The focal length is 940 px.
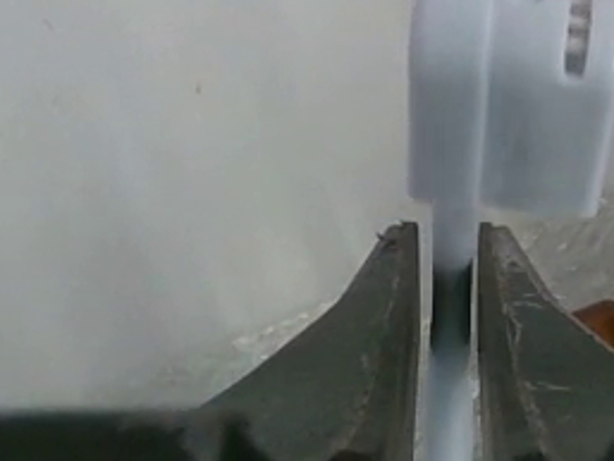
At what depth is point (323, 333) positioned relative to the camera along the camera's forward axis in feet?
0.34

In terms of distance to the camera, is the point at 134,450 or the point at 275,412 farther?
the point at 275,412

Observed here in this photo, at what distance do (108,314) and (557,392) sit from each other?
21.6cm

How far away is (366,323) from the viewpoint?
4.14 inches

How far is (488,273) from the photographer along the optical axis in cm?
12.1

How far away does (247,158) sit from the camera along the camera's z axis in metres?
0.30

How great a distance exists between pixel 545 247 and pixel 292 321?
7.7 cm

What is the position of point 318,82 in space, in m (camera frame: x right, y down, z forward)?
(0.004, -0.048, 0.302)

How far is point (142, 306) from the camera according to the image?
28.4cm

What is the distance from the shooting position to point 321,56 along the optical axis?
30.6 cm

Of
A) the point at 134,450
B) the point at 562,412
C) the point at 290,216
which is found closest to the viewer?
the point at 134,450

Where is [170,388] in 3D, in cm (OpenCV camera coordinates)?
(-3.7, 4.3, 27.4)

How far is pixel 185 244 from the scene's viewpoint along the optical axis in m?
0.29

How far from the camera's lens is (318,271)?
0.924ft

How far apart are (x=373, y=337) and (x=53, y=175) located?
0.22m

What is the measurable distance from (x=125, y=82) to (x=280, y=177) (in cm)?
6.1

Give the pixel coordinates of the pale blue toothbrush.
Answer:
(512, 87)
